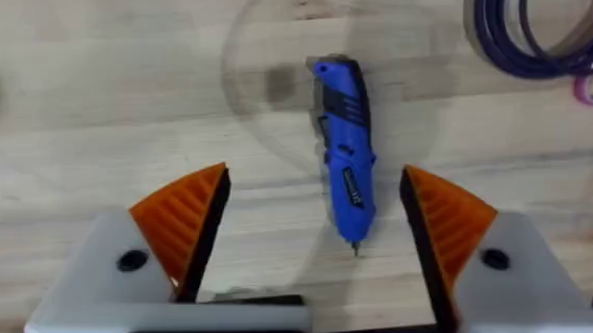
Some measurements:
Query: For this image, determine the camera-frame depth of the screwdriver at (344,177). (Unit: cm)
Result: 40.1 centimeters.
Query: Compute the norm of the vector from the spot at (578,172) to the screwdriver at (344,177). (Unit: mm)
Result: Just about 292 millimeters.
